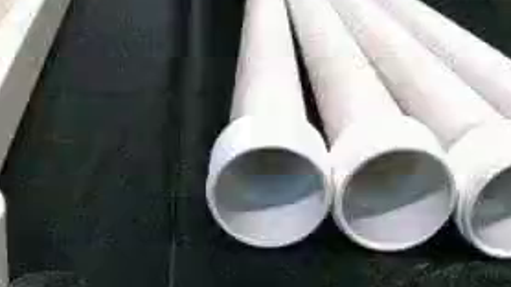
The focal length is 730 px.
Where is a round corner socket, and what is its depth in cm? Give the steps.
Pixel: (271, 192)
Edges: (269, 118), (269, 247)
Size in the image = 247 - 118 = 129 px
Real size: about 5.8 cm
Distance = focal length * real size / size in the image = 730 * 5.8 / 129 = 32.8 cm
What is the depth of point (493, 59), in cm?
43.2
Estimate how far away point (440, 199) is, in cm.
31.6
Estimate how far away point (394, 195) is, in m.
0.33
